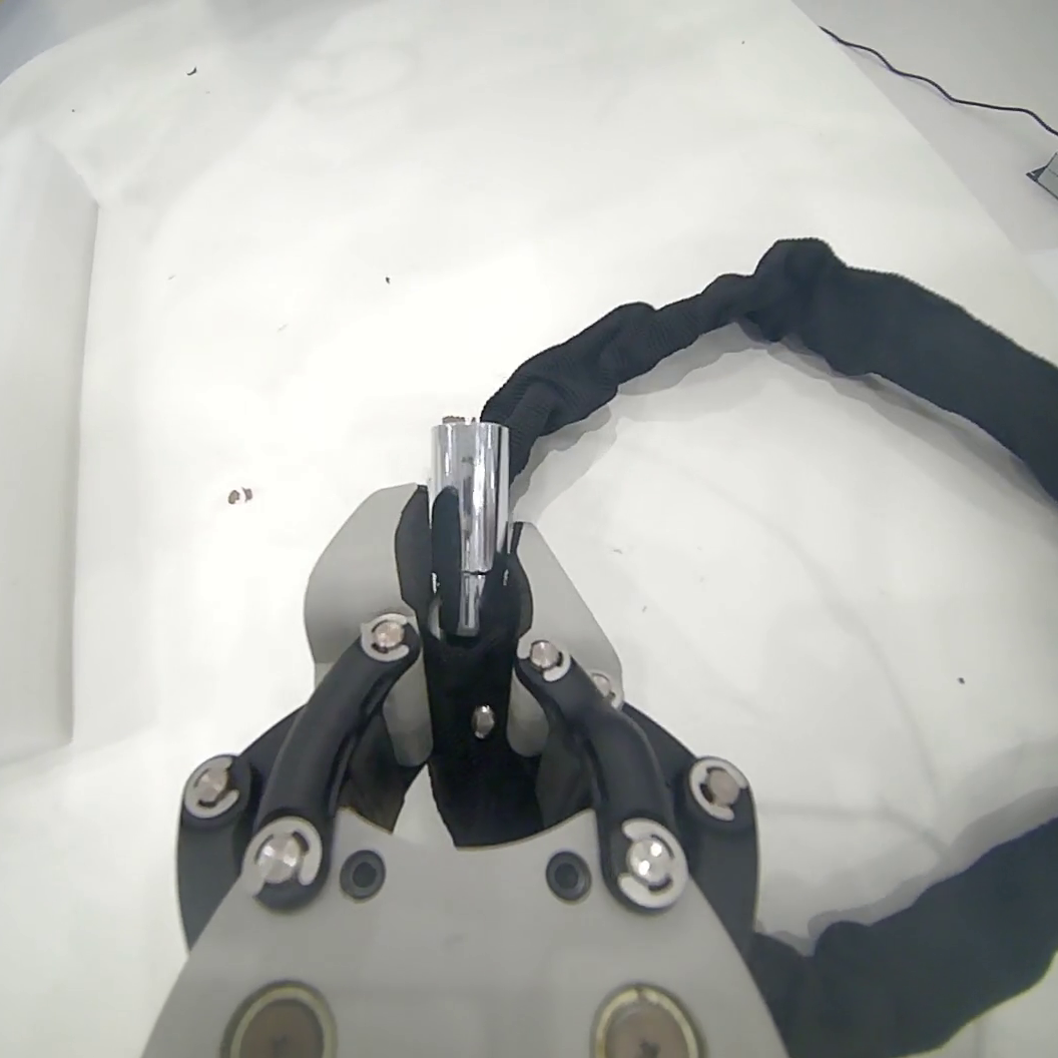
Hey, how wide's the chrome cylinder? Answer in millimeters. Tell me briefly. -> Width-wise, the chrome cylinder comes in at 19 mm.
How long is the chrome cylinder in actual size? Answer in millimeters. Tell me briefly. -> Measured end to end, the chrome cylinder is approximately 51 mm.
